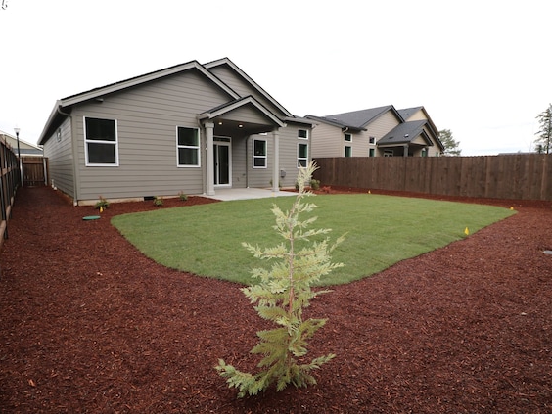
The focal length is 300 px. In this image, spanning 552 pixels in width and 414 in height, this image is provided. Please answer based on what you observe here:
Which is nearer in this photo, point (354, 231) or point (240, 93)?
point (354, 231)

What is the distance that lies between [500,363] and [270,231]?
4.38m

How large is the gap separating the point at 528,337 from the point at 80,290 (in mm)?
4543

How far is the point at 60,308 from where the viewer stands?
10.00ft

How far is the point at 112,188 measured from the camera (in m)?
10.2

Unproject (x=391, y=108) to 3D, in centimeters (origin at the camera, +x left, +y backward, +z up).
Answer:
(-980, -2523, 836)

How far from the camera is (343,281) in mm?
3766

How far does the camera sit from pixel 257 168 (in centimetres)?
1497

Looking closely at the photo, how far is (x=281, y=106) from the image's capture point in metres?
14.6

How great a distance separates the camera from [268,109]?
13515mm

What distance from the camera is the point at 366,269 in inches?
163

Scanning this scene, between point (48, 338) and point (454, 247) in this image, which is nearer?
point (48, 338)

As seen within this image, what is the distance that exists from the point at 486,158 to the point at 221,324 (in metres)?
14.4

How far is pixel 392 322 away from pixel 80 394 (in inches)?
98.8

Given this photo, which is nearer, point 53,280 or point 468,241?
point 53,280

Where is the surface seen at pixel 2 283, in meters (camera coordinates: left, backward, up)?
(3.26, -3.59, -0.91)

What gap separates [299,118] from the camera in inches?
628

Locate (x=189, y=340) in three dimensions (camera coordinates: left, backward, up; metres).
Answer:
(0.73, -2.52, -1.12)

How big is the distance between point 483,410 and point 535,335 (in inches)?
52.4

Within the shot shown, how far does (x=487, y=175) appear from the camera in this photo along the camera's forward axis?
42.8ft

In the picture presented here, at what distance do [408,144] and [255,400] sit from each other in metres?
24.3

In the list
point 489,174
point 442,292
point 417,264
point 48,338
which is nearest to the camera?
point 48,338

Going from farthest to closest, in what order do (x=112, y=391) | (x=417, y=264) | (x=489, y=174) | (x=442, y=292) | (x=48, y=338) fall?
(x=489, y=174)
(x=417, y=264)
(x=442, y=292)
(x=48, y=338)
(x=112, y=391)
